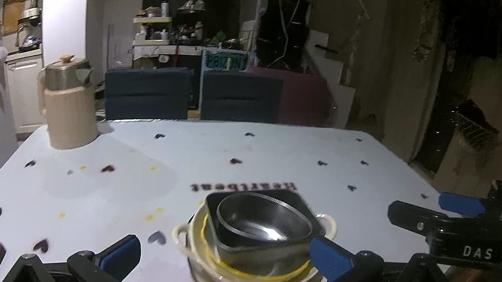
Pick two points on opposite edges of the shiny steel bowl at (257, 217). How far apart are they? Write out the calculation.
Actual size ≈ 11.8 cm
Edge pixels: (218, 206), (311, 232)
Size in pixels = √((311 − 218)² + (232 − 206)²) = 97 px
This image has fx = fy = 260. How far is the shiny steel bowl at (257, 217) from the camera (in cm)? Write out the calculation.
Distance from the camera = focal length × actual size / size in pixels = 260 × 11.8 / 97 = 31.6 cm
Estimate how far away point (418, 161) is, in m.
2.372
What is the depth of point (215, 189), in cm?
50.7
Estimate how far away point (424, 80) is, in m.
2.021
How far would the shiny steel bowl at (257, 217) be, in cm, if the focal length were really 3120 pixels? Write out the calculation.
Distance from the camera = focal length × actual size / size in pixels = 3120 × 11.8 / 97 = 379.5 cm
